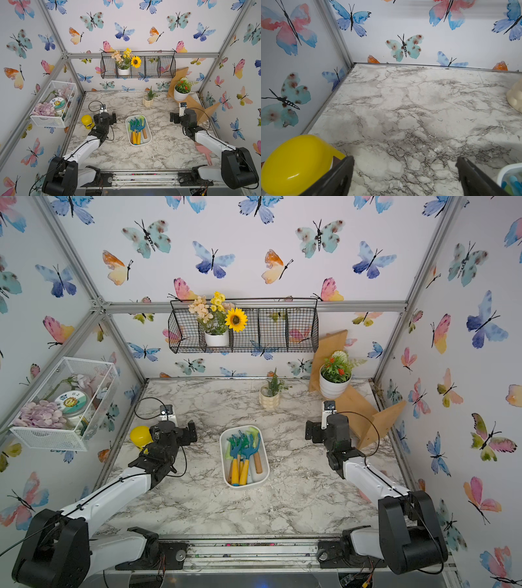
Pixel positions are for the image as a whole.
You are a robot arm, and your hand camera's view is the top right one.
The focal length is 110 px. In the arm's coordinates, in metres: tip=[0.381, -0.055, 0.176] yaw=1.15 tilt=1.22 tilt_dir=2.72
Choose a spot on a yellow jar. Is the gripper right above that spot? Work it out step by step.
Yellow jar: pixel (295, 161)
Going straight down, the gripper lands at: (405, 187)
Offset right in the image ≈ -0.144 m
Offset up in the image ≈ 0.016 m
Image right, in the arm's axes = (cos(yaw), sin(yaw)) = (cos(1.15), sin(1.15)) = (0.408, 0.913)
Image up, in the arm's axes = (-sin(yaw), cos(yaw)) = (-0.913, 0.408)
Move = offset right · image right + offset up · image up = -0.144 · (0.408, 0.913) + 0.016 · (-0.913, 0.408) = (-0.073, -0.125) m
Goal = tip + move = (0.381, -0.055) + (-0.073, -0.125) = (0.308, -0.180) m
Length of the move = √((-0.073)² + (-0.125)²) = 0.145 m
Lined up (within 0.02 m)? 0.145 ≥ 0.02, so no
